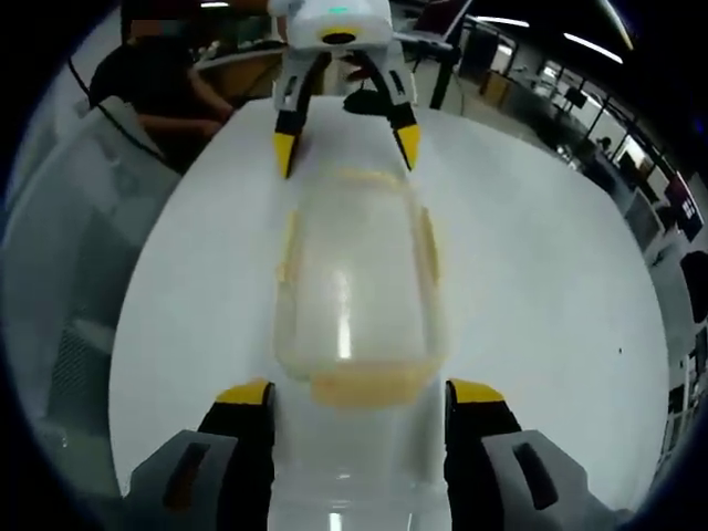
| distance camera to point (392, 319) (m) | 0.16 |
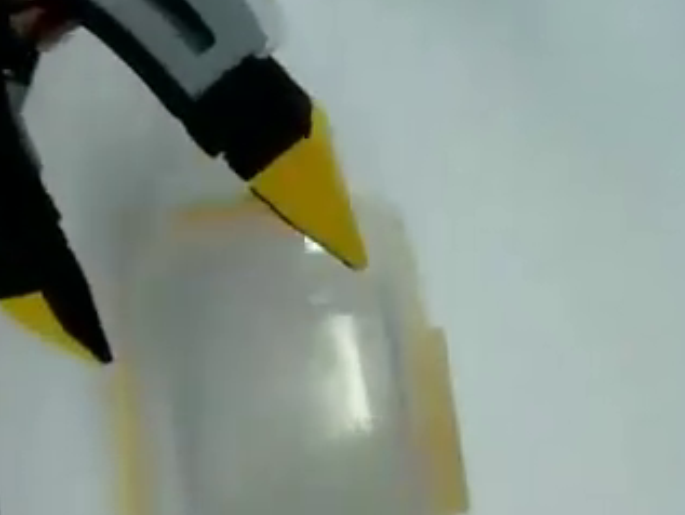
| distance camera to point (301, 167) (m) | 0.10 |
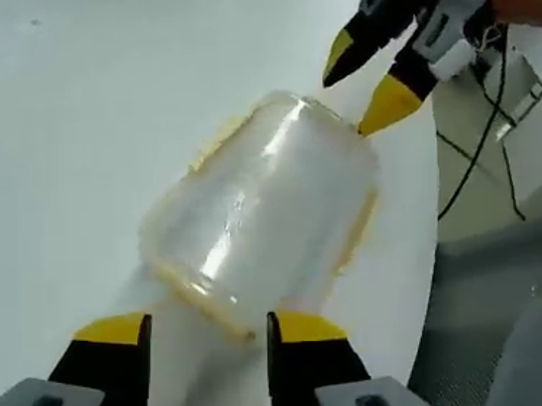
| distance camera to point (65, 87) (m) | 0.25 |
